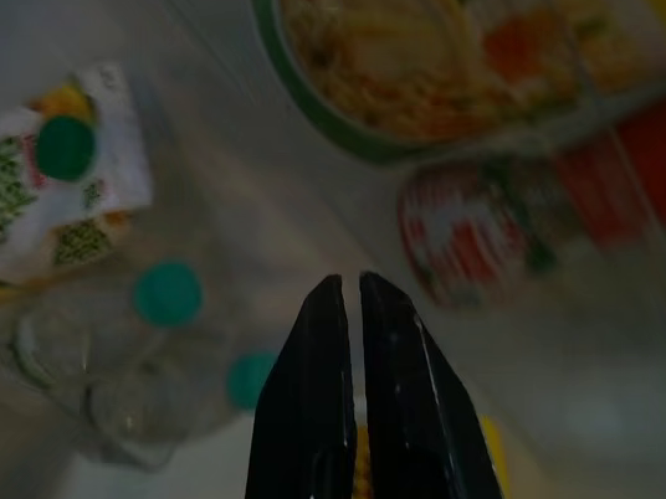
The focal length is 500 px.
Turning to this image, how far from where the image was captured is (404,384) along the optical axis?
74mm

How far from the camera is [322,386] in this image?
0.07 metres

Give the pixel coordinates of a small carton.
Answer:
(46, 181)

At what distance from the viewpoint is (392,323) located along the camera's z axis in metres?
0.09

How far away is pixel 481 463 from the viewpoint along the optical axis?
0.07 m
